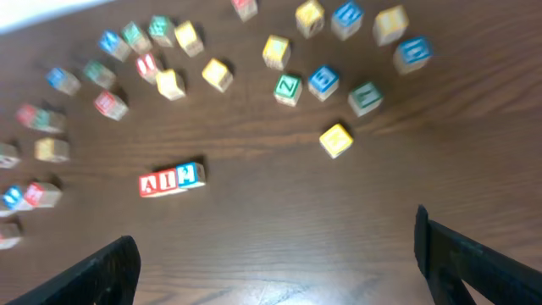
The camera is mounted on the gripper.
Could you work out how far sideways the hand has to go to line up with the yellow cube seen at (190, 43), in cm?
Should be 12.5 cm left.
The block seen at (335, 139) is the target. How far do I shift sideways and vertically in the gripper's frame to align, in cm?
The gripper should go 8.5 cm right and 6.1 cm down.
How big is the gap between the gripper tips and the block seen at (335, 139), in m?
roughly 0.277 m
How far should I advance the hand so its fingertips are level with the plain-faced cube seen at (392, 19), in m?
0.336 m or so.
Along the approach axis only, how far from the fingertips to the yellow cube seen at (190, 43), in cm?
Approximately 39.2 cm.
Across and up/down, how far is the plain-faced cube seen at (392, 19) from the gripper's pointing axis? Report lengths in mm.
You'd move 165 mm right and 80 mm up.
